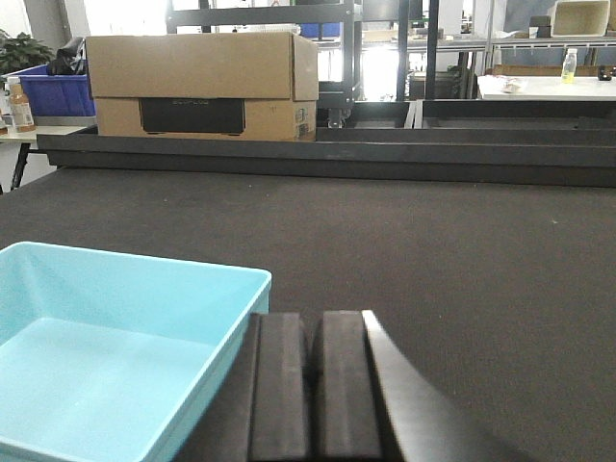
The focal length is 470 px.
**How long do you think the cardboard box @ column 187, row 86 is? Use millimeters. Format: JSON**
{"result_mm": 525}

**Planning a pinch grasp on the cardboard box @ column 187, row 86: how wide is it? Use millimeters. Format: JSON**
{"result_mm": 222}

**Depth to the blue bin @ column 120, row 344, please. Use millimeters. Format: JSON**
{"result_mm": 540}

**what's the real distance the cardboard box @ column 187, row 86 to the blue bin @ column 120, row 344
Use millimeters. Format: JSON**
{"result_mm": 675}

